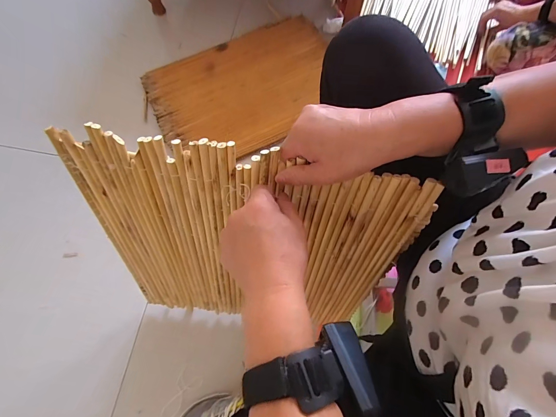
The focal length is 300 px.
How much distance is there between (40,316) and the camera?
66.0 centimetres

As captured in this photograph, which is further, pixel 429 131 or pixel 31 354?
pixel 31 354

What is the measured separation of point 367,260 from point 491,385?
8.71 inches

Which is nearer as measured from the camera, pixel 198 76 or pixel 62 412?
pixel 62 412

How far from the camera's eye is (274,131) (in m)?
0.793

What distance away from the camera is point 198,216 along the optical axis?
39.7 cm

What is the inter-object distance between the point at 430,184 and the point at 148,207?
34.2cm

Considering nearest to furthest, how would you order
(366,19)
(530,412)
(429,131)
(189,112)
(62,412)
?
(530,412) → (429,131) → (366,19) → (62,412) → (189,112)

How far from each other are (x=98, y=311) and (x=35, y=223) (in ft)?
0.898

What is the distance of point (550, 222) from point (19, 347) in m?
0.910

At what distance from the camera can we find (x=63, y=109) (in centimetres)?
110.4

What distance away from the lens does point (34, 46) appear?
3.291 ft

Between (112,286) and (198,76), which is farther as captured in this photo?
(198,76)

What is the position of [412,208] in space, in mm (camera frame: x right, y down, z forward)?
(150, 0, 331)

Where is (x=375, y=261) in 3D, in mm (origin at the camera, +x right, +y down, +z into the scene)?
(140, 75, 424)

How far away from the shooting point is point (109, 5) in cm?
99.4

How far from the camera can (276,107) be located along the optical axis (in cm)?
81.4

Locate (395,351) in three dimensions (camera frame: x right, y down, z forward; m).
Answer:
(0.164, 0.199, 0.413)

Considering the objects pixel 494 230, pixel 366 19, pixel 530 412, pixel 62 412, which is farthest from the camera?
pixel 62 412

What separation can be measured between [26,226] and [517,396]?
36.73 inches

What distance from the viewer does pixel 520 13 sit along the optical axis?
808 millimetres

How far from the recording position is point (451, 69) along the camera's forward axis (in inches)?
32.67

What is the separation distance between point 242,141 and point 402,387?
0.631 metres
